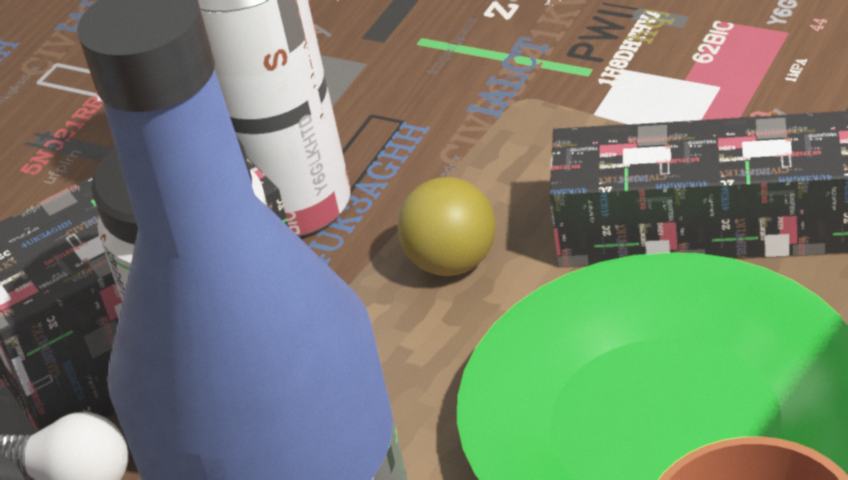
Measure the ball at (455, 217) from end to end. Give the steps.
Real size ≈ 4.2 cm
Edges: (412, 261), (480, 192)
Size in pixels = √((480 − 412)² + (261 − 192)²) = 97 px
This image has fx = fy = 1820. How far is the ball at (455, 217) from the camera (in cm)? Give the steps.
Distance from the camera = focal length × real size ÷ size in pixels = 1820 × 4.2 ÷ 97 = 78.8 cm
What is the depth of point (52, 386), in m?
0.740
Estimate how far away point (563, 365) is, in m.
0.741
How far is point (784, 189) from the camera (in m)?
0.753
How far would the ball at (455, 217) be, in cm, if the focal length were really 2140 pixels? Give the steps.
Distance from the camera = focal length × real size ÷ size in pixels = 2140 × 4.2 ÷ 97 = 92.7 cm
